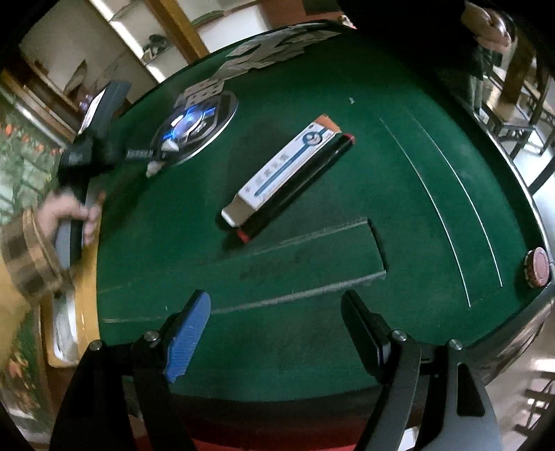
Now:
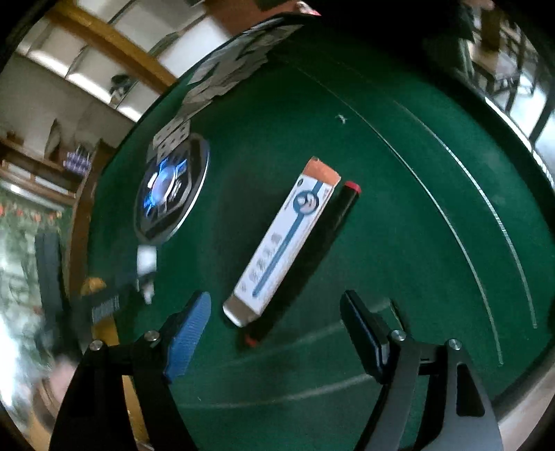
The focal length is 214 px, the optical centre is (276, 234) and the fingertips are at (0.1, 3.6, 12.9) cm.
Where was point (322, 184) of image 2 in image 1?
[327, 129]
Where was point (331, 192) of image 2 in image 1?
[332, 136]
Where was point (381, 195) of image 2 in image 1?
[370, 149]
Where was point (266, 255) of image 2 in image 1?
[273, 167]
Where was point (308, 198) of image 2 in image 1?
[315, 136]
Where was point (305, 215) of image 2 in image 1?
[310, 145]
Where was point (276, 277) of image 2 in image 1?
[278, 182]
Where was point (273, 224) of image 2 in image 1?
[284, 148]
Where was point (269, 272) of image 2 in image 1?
[272, 179]
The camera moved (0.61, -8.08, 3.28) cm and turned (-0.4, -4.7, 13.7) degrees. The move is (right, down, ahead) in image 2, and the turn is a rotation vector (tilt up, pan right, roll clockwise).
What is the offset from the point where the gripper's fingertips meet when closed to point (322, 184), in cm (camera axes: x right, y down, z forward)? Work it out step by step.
Same point in image 1: (327, 129)
Lens distortion: too large to triangulate
Depth by eye ≈ 15.8 cm
Right of the camera ≈ 3.5 cm
Down from the camera ≈ -3.9 cm
Offset = (right, down, depth) - fingertips = (3.5, -3.9, 15.8) - (0.1, 3.6, 12.9) = (3.4, -7.5, 2.9) cm
Between the fingers? no
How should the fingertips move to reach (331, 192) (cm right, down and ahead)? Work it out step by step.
Same point in image 1: (332, 136)
Lens distortion: too large to triangulate
Depth by eye ≈ 15.4 cm
Right of the camera ≈ 4.1 cm
Down from the camera ≈ -3.2 cm
Offset = (right, down, depth) - fingertips = (4.1, -3.2, 15.4) - (0.1, 3.6, 12.9) = (4.0, -6.8, 2.5) cm
Between the fingers? no
